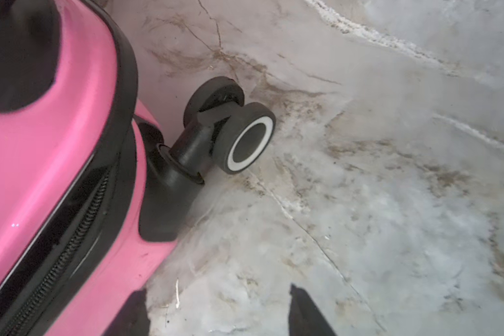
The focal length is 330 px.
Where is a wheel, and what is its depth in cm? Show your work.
Position in the image: (241, 140)
Opposite edges: (220, 168), (266, 107)
Apparent size = √((266 − 220)² + (168 − 107)²) = 76 px
Physical size ≈ 5.1 cm
Depth = focal length × physical size / apparent size = 330 × 5.1 / 76 = 22.1 cm
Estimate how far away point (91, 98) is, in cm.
13.6
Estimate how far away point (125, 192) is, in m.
0.165
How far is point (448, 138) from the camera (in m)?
0.216
